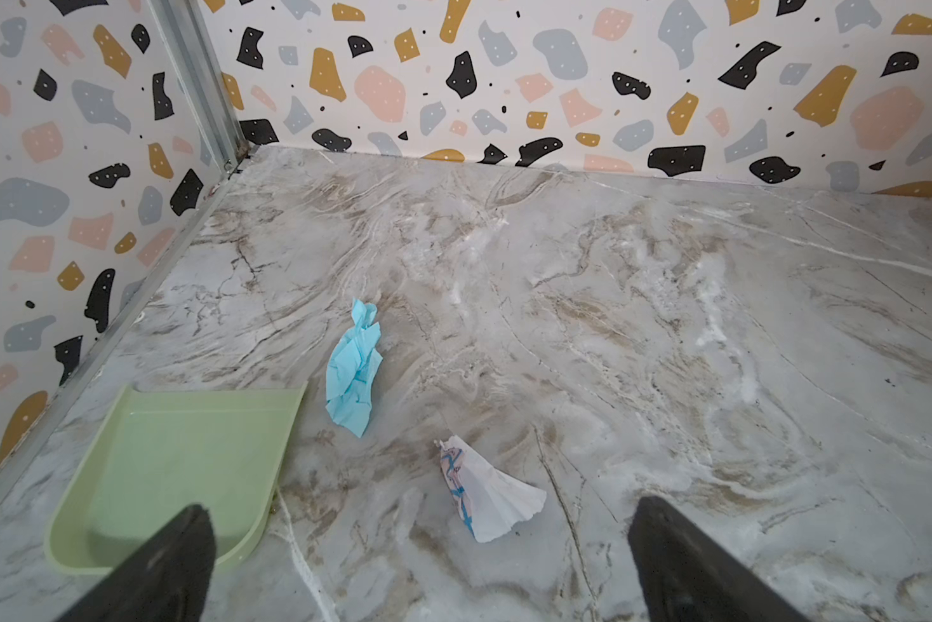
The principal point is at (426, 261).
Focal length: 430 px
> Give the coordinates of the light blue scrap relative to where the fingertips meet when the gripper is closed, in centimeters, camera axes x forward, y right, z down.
(21.2, -4.6, 0.0)
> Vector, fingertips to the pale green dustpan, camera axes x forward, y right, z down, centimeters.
(18.9, -15.7, 4.9)
